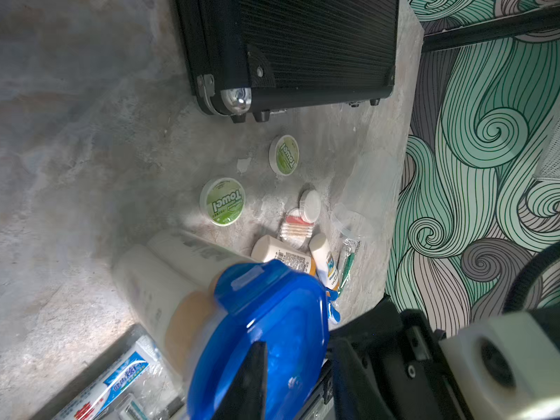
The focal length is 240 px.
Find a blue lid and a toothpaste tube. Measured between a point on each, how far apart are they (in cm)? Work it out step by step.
Blue lid: pixel (273, 299), depth ≈ 10.7 cm
Toothpaste tube: pixel (98, 396), depth ≈ 17.7 cm
Gap across the image ≈ 16.7 cm
Depth gap = 17.7 − 10.7 = 7.0 cm
Distance = √(gap across the image² + depth gap²) = √(16.7² + 7.0²) = 18.1 cm
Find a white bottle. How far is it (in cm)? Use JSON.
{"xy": [320, 248], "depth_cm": 35.9}
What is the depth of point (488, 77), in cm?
57.8
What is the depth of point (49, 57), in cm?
13.6
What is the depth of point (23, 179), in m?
0.14
